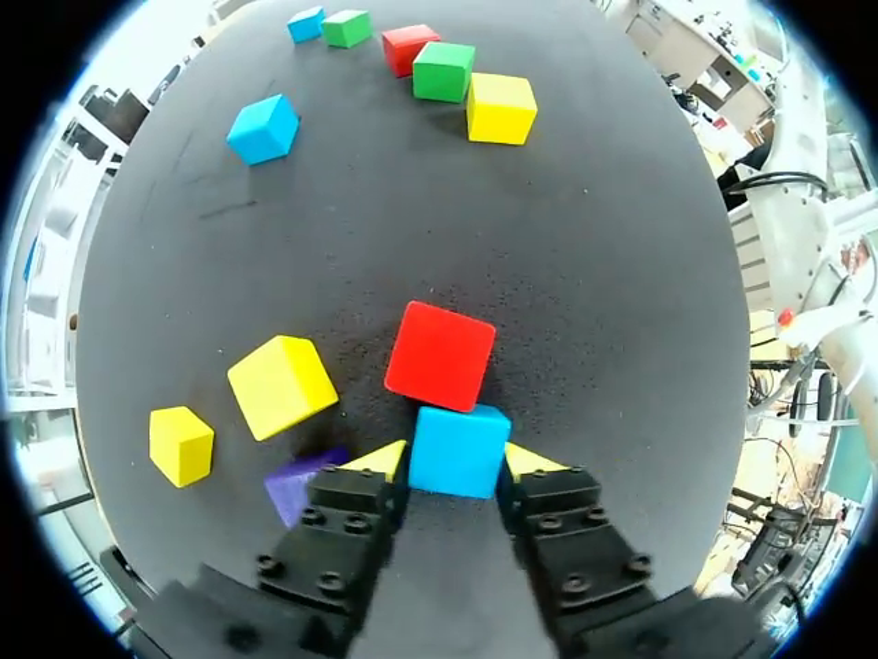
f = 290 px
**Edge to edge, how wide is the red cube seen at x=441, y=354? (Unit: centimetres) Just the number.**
3.1

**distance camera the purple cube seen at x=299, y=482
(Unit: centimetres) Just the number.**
8.5

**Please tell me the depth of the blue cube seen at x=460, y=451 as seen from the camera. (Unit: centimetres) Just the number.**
9.0

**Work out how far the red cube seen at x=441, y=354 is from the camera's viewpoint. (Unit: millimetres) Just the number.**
91

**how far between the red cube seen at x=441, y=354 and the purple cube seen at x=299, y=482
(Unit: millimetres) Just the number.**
71

